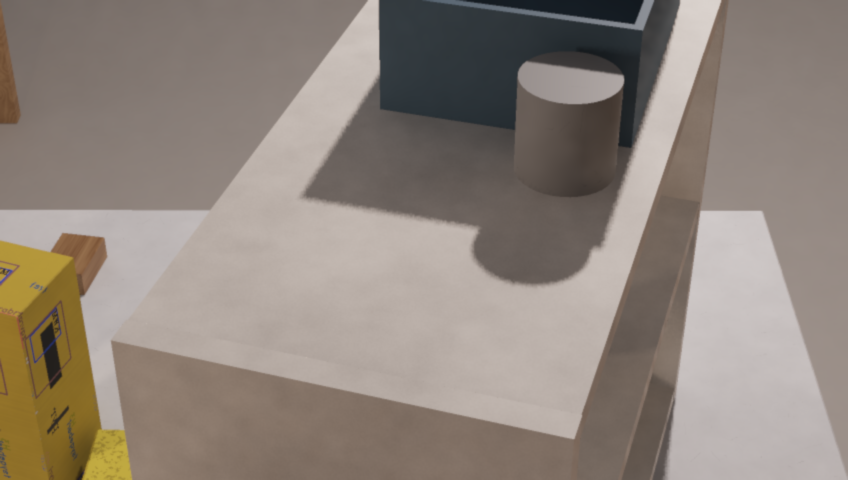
(1) Find the distance between the cylinder at (567, 123) and the camera. Reply in plain English.
Solution: Roughly 78 centimetres from the viewpoint.
(2) distance camera pixel (432, 13)
Reply in plain English.
Solution: Its depth is about 83 centimetres.
(3) Along the camera's viewing axis, how much farther is pixel (789, 213) than pixel (25, 408)? Reply in plain English.
Solution: by 173 centimetres
